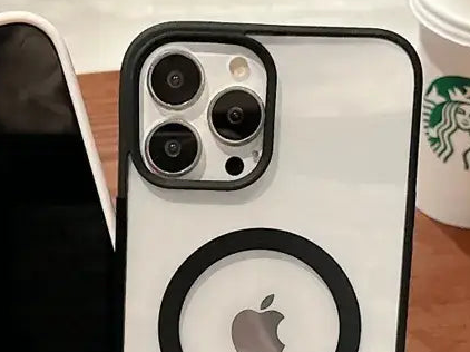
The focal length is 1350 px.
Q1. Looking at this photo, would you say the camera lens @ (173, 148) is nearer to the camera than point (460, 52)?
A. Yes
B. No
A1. A

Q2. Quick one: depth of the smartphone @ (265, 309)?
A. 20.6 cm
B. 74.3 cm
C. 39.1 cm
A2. C

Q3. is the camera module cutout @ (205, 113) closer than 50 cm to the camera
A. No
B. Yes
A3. B

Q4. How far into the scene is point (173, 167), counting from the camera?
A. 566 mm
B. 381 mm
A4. B

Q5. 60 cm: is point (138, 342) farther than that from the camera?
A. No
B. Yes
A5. A

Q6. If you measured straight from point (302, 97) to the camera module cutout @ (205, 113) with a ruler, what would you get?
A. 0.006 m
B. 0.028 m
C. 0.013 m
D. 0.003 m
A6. B

